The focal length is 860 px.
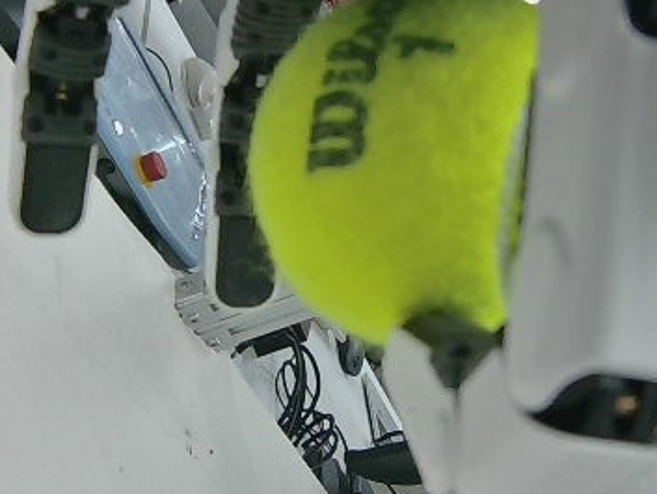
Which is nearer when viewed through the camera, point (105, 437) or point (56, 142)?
point (56, 142)

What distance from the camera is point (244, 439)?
0.708 meters

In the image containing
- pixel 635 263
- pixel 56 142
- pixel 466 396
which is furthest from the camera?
pixel 56 142

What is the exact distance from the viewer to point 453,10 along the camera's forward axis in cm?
11.0

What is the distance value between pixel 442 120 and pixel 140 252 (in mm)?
551

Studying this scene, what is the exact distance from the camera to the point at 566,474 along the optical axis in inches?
3.58

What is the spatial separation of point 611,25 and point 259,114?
0.060m

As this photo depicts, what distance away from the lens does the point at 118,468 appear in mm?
485

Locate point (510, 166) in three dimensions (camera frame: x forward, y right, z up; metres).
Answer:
(0.110, 0.023, 0.010)

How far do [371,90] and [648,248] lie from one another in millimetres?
45

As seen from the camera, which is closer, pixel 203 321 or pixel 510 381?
pixel 510 381

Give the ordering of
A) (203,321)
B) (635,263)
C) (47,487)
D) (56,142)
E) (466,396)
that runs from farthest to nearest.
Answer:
(203,321) → (47,487) → (56,142) → (466,396) → (635,263)

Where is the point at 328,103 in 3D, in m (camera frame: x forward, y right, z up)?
(0.112, 0.000, 0.019)

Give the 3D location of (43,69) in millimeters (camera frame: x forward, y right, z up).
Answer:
(178, -59, 37)

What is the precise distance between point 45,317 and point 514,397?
1.359ft

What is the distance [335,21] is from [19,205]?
107 millimetres

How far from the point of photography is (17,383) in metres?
0.418

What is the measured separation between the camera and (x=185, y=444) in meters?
0.589

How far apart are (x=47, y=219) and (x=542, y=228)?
14.3cm

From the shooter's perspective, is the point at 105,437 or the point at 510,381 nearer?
the point at 510,381

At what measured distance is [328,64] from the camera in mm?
113

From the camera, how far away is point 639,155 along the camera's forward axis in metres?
0.076

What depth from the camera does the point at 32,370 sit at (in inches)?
17.11
